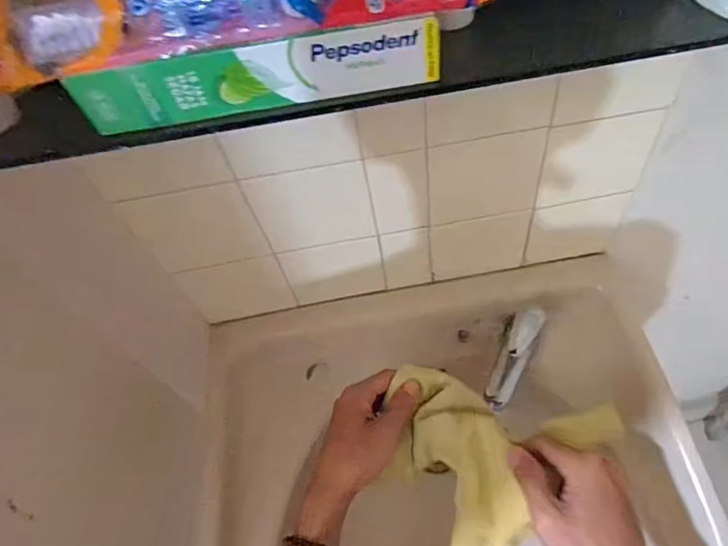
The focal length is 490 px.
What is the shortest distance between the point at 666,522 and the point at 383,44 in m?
0.528

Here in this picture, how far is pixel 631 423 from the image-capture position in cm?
52.5

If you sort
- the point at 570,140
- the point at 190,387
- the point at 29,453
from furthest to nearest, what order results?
1. the point at 190,387
2. the point at 29,453
3. the point at 570,140

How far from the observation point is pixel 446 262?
22.72 inches

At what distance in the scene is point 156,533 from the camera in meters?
0.718

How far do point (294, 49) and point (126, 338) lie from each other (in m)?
0.586

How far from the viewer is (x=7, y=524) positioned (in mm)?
560

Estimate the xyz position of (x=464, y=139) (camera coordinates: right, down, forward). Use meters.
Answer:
(0.088, -0.117, 0.420)

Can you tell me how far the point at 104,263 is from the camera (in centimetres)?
64.8

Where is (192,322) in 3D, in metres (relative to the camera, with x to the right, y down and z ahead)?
(-0.257, 0.073, 0.769)

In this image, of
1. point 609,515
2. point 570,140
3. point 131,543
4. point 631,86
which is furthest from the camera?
point 131,543

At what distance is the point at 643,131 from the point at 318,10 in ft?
1.190

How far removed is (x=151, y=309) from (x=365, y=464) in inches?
16.83

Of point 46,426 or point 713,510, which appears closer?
point 713,510

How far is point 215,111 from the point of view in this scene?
0.236 meters

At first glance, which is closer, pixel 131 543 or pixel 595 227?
pixel 595 227

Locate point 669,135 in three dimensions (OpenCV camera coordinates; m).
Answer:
(0.293, -0.132, 0.448)

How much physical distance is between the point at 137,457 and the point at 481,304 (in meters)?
0.508

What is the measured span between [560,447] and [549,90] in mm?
289

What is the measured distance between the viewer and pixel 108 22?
19.8cm

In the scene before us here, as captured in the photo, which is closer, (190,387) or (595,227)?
(595,227)

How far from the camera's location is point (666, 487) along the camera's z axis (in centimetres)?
49.0

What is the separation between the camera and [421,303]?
62.0 cm
